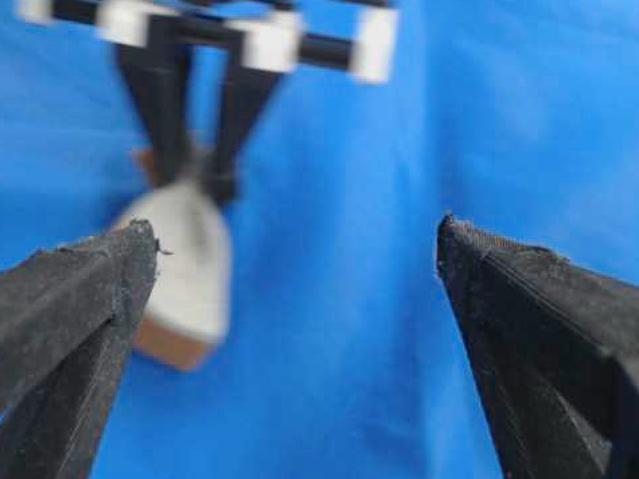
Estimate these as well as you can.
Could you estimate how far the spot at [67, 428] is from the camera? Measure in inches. about 5.1 inches
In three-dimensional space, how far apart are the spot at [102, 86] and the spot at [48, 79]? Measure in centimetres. about 2.7 centimetres
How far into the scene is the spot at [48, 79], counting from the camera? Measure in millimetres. about 421 millimetres
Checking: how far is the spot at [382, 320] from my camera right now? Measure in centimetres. about 37.3 centimetres
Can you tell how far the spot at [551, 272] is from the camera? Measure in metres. about 0.126 metres
